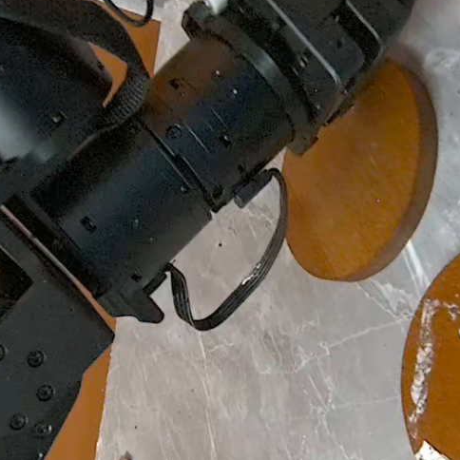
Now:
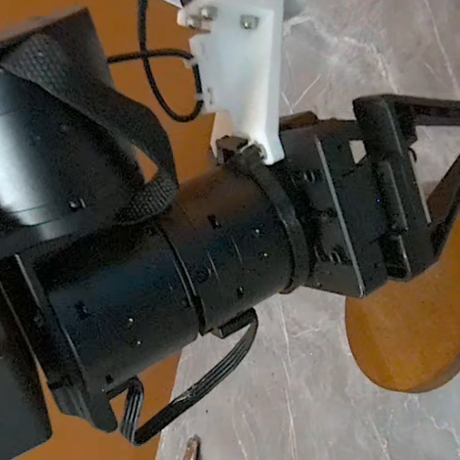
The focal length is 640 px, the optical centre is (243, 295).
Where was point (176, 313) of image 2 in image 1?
moved
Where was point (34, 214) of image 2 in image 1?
moved
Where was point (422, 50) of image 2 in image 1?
hidden
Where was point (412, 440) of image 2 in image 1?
out of view
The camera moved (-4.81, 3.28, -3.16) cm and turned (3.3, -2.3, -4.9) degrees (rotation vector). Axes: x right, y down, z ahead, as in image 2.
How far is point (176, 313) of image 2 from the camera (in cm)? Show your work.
Same point in image 1: it moved, so can't triangulate
Estimated depth: about 23.5 cm
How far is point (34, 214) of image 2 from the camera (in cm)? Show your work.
Same point in image 1: it moved, so can't triangulate
Estimated depth: about 20.4 cm
